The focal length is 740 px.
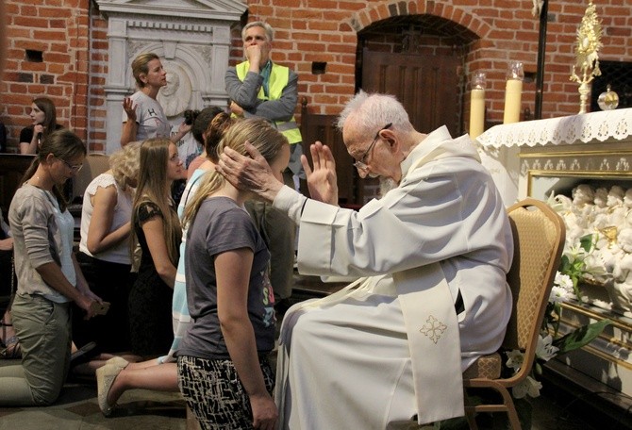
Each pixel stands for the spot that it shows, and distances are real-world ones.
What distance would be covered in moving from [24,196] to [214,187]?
1613 millimetres

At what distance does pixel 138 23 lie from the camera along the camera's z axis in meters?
6.53

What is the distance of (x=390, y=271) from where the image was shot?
2.13 m

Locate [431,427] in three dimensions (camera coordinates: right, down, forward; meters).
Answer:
(0.36, 0.67, 2.34)

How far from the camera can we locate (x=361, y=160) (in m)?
2.46

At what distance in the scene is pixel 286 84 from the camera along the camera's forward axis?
4.92m

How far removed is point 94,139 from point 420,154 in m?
4.88

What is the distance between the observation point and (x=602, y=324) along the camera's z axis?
274 centimetres

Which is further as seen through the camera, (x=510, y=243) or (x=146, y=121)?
(x=146, y=121)

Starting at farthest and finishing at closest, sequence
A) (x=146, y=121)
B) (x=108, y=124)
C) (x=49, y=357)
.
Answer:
(x=108, y=124) > (x=146, y=121) > (x=49, y=357)

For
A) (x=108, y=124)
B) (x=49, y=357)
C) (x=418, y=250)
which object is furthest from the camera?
(x=108, y=124)

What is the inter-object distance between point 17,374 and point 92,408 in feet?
1.32

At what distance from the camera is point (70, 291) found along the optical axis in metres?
3.48

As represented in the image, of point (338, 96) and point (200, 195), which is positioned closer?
point (200, 195)

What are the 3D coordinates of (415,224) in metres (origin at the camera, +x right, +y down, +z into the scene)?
(0.29, 0.03, 2.14)

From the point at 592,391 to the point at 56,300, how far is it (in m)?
2.40

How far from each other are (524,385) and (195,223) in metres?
1.16

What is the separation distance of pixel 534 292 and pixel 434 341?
352 mm

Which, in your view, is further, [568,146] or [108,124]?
[108,124]

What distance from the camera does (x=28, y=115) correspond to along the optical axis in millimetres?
6461

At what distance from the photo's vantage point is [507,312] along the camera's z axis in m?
2.23

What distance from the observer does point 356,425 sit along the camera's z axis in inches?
84.2

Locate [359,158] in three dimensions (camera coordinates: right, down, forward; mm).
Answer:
(145, -185, 2451)
